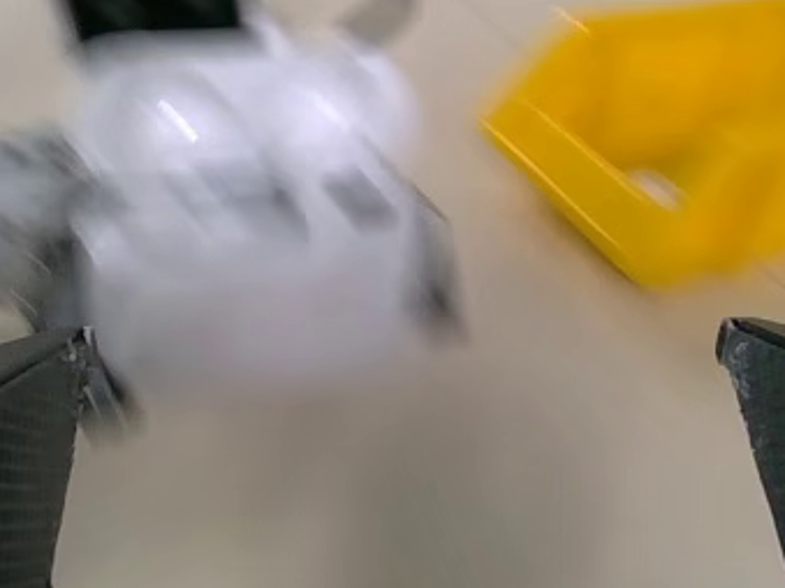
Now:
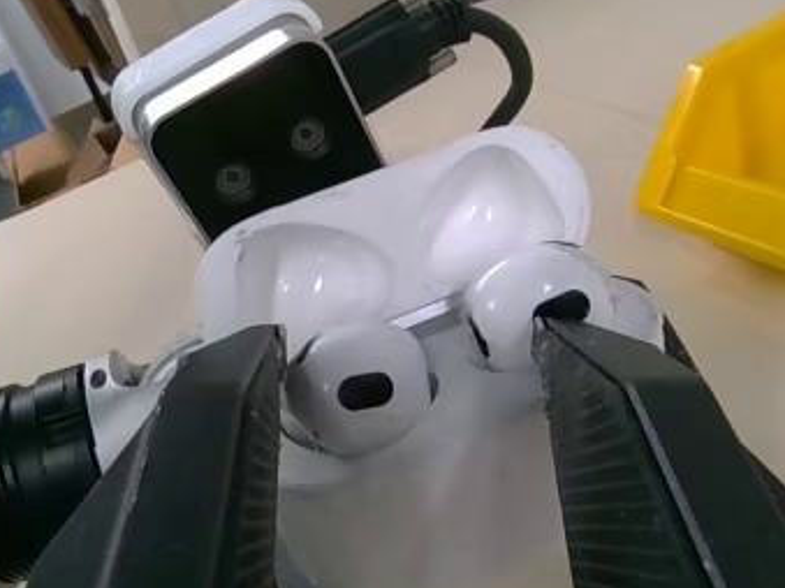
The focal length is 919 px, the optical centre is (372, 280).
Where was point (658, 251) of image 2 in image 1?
[483, 169]
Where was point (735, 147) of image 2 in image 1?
[578, 104]
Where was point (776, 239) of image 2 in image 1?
[575, 194]
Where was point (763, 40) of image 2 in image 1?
[636, 22]
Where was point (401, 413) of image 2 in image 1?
moved
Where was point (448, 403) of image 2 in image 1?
moved
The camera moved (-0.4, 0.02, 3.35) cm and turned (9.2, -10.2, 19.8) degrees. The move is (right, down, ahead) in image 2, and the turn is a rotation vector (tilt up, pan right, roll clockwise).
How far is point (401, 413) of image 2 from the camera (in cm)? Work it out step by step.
Match in image 1: it moved, so can't triangulate
Estimated depth ≈ 11.2 cm
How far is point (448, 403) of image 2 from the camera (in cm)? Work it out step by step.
Match in image 1: it moved, so can't triangulate
Estimated depth ≈ 11.7 cm
